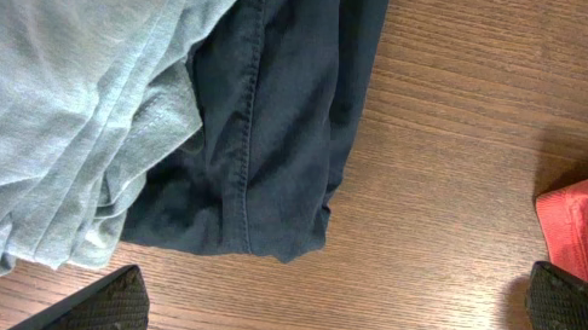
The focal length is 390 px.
is the navy garment @ x=235, y=195 to the right of the robot's gripper? Return JSON.
Answer: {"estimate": false}
Look at the grey garment @ x=90, y=4: is the navy garment @ x=235, y=195 to its left or its right in the photo? Return JSON.
Answer: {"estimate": "right"}
Against the navy garment @ x=235, y=195 as a reference, what is the depth of the grey garment @ x=90, y=4 relative to the camera? Answer farther or closer. Return JSON.
Answer: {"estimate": "closer"}
Looking at the photo, should the gripper move up or down to increase its distance from the grey garment @ x=90, y=4? Return JSON.
Answer: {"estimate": "down"}
which way does the navy garment @ x=235, y=195 move in the image to get to the grey garment @ x=90, y=4, up or down? Return JSON.
Answer: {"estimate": "up"}
